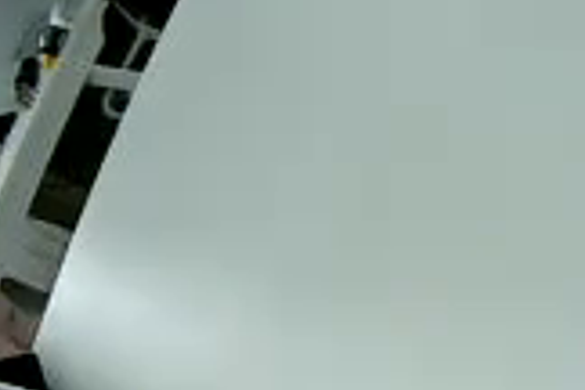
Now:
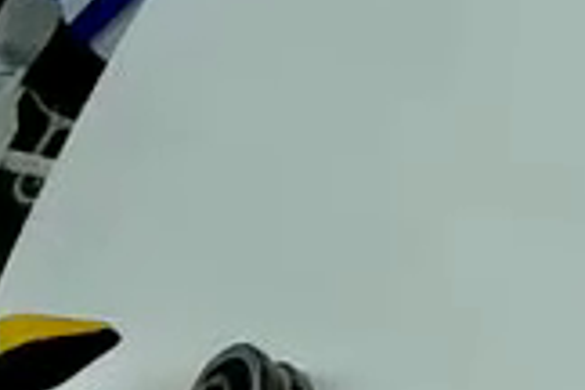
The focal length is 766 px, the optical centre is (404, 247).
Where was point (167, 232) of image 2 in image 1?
[250, 220]
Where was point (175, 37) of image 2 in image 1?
out of view
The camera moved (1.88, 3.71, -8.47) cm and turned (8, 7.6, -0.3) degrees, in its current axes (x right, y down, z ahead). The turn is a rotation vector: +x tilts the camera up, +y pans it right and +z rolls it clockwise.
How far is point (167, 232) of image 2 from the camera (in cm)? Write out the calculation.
Match in image 1: (250, 220)
Lens distortion: too large to triangulate
Estimated depth ≈ 37.1 cm
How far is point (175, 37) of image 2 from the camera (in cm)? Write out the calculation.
Match in image 1: out of view, so can't triangulate
Estimated depth ≈ 58.4 cm
